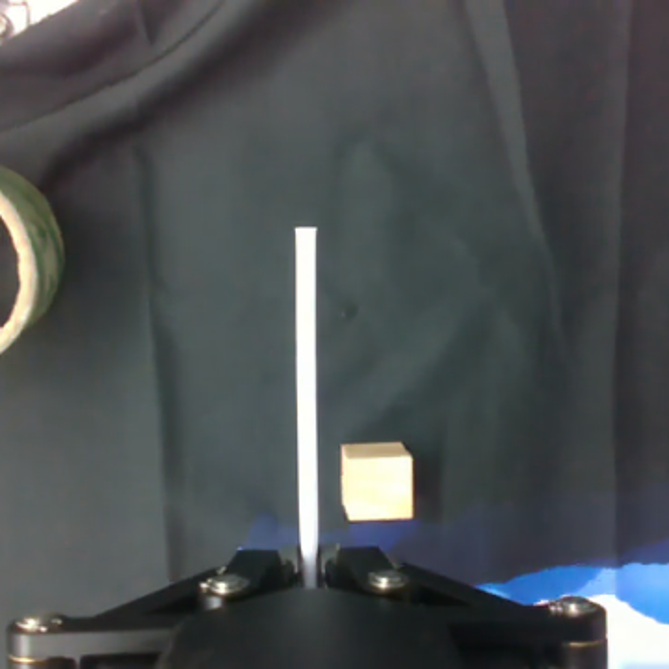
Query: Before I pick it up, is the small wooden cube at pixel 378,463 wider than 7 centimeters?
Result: no
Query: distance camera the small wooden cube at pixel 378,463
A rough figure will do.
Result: 39 centimeters
